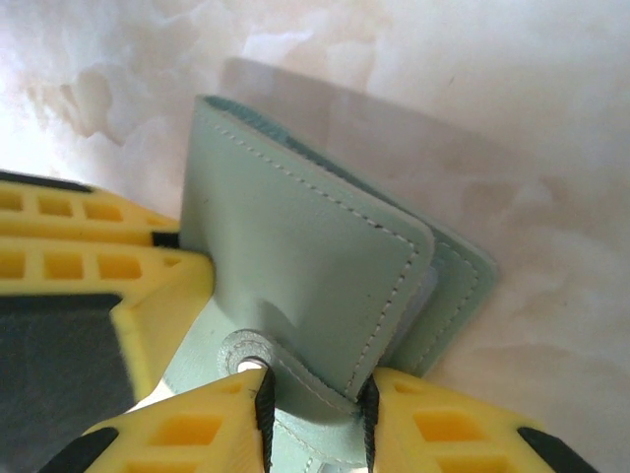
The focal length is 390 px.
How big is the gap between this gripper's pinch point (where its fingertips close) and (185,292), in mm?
42

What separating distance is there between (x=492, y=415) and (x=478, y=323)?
0.021 meters

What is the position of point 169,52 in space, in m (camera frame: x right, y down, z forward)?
(-0.044, -0.057, 0.117)

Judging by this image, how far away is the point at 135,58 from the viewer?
0.418ft

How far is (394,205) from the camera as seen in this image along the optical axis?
0.276 ft

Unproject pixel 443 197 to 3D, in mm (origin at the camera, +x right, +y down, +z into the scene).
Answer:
(27, -9, 80)

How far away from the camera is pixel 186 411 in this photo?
0.229 feet

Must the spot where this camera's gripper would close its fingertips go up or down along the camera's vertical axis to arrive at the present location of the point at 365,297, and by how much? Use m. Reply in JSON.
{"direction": "up", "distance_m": 0.024}

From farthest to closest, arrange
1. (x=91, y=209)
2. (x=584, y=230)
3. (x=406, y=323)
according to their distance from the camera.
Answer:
(x=91, y=209), (x=406, y=323), (x=584, y=230)

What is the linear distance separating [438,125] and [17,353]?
0.093 m

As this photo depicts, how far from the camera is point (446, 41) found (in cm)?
7.2

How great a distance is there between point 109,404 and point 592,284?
0.108 m

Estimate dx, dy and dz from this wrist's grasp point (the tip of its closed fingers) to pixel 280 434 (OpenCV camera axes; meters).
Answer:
(-0.011, 0.019, 0.015)

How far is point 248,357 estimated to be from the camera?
9.9cm

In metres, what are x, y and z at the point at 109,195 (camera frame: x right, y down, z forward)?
(-0.064, -0.014, 0.119)

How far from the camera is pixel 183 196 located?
0.109 meters

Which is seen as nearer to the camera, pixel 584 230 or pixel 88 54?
pixel 584 230

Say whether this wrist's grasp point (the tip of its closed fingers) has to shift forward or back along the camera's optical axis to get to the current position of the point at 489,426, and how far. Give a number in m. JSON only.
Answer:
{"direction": "back", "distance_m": 0.030}

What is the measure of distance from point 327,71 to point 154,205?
0.293 feet

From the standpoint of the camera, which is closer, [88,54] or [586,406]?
[586,406]

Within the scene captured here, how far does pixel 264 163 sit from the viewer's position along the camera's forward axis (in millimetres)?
86

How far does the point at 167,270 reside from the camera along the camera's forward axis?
99 mm

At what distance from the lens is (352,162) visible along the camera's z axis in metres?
0.090

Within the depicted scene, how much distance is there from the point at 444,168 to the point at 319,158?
0.095 feet

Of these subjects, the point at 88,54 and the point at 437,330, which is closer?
the point at 437,330

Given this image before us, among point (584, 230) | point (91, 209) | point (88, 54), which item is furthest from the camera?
point (88, 54)

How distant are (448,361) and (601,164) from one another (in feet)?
0.169
